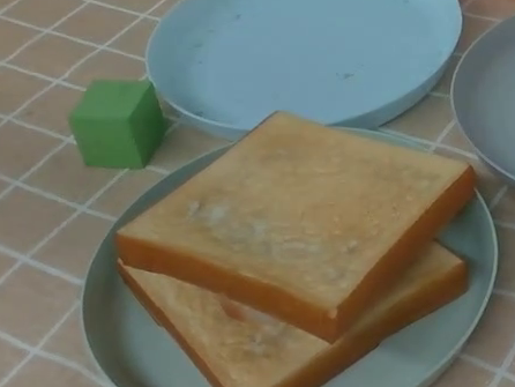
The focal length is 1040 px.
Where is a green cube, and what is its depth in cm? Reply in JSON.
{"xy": [114, 120], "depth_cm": 54.2}
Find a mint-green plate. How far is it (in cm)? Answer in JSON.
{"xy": [140, 357], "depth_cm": 45.7}
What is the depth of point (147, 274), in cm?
47.1
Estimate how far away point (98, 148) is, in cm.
55.6
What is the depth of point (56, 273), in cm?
50.6
